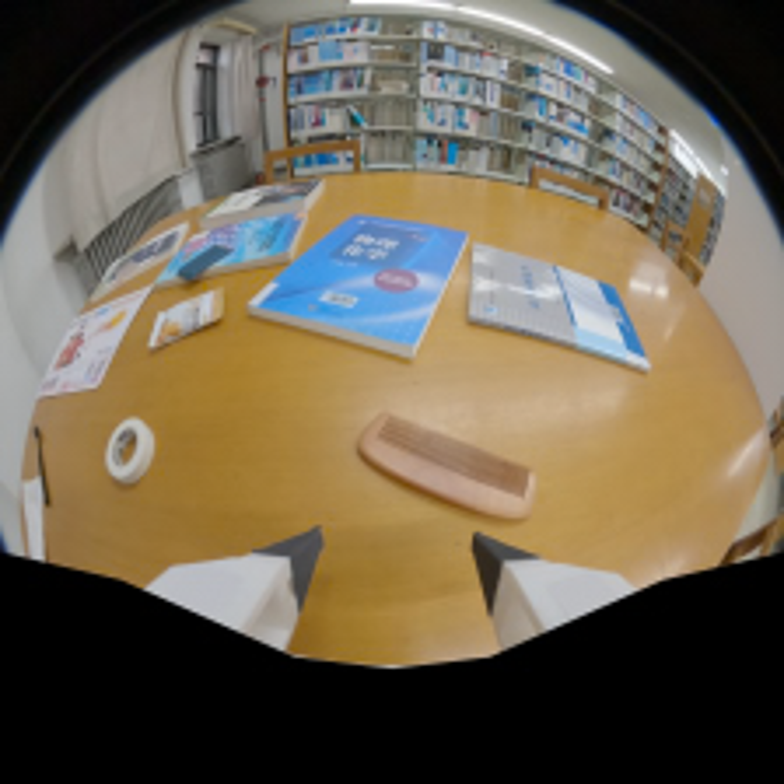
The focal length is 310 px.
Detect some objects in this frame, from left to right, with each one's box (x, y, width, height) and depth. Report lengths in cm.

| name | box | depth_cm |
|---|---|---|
| blue book | [154, 214, 154, 73] | 42.5 |
| blue book | [248, 217, 221, 140] | 35.0 |
| wooden chair | [266, 136, 94, 50] | 82.0 |
| wooden comb | [360, 413, 176, 105] | 22.4 |
| wooden chair | [528, 168, 81, 42] | 77.1 |

